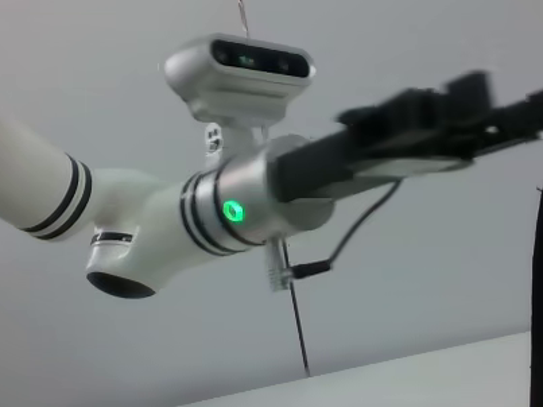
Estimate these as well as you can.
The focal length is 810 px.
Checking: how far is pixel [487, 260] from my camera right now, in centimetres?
Somewhere near 86.4 centimetres.
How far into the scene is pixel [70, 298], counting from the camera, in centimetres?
The camera is 82.4 centimetres from pixel [70, 298].
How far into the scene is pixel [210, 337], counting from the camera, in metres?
It's roughly 0.844 metres from the lens.
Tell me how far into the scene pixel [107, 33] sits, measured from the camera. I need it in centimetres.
Approximately 79.9 centimetres.
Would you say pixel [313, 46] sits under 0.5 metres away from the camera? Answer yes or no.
No.
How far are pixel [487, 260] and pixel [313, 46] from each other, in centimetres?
Around 29.1 centimetres.
